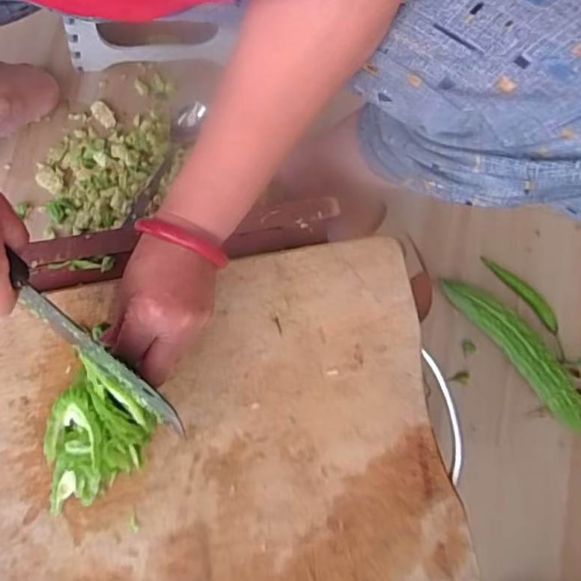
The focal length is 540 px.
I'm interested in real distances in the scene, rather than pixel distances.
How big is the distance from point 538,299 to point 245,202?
501 mm

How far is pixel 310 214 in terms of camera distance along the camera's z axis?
47.8 centimetres

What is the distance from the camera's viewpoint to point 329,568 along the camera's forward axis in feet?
1.55

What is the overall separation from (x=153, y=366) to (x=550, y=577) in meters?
0.58

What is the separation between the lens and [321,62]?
31.8 cm

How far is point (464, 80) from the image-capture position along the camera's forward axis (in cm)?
31.8

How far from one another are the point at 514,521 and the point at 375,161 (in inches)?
19.30

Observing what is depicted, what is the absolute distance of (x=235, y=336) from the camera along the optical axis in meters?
0.46

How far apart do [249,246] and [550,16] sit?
277mm

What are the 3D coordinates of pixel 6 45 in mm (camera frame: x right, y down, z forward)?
(-368, -316, 604)

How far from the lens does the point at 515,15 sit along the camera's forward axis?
0.961 ft

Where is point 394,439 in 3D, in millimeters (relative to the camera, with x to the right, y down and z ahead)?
(75, 108, 482)

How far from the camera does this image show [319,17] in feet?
1.00

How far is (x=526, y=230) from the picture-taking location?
75.6 cm

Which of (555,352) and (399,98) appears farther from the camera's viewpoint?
(555,352)

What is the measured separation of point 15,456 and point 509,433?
1.858 ft

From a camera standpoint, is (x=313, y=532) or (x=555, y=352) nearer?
(x=313, y=532)

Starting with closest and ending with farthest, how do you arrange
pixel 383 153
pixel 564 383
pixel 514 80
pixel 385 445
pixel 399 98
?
pixel 514 80 < pixel 399 98 < pixel 383 153 < pixel 385 445 < pixel 564 383

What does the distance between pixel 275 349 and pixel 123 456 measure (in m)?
0.14

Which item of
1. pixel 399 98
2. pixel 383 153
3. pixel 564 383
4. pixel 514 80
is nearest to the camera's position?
pixel 514 80

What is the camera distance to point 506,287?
29.33 inches

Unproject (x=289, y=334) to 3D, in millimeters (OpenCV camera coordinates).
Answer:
(-5, 30, 469)
